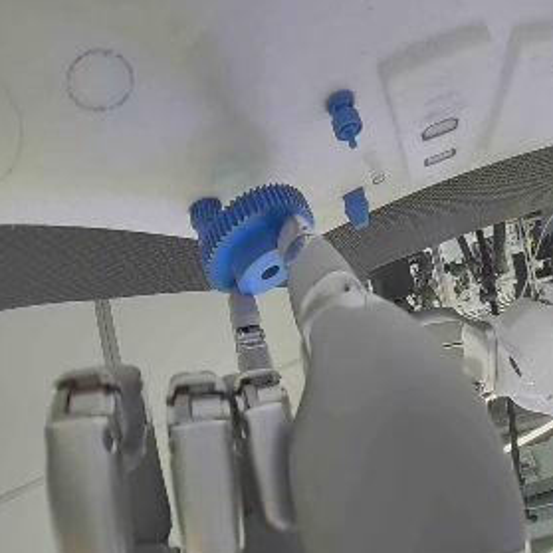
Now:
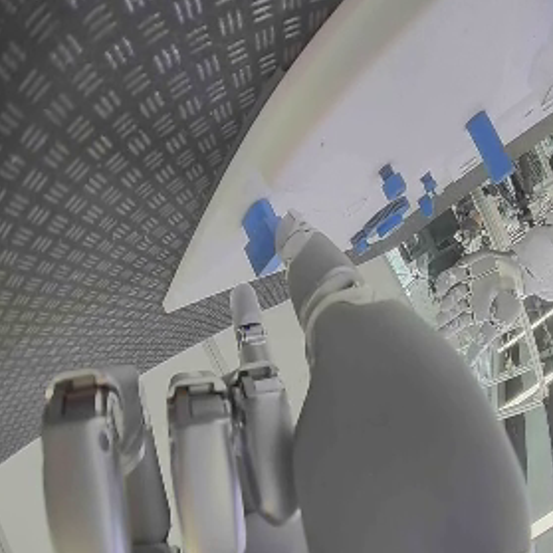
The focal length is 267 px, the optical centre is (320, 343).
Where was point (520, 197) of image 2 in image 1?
[487, 272]
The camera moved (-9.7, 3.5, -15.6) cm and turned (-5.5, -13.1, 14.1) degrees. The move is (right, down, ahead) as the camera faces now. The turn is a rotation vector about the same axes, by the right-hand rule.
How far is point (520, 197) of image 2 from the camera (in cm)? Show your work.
In image 1: (487, 272)
Lens distortion: too large to triangulate
Depth by eye ≈ 69.0 cm
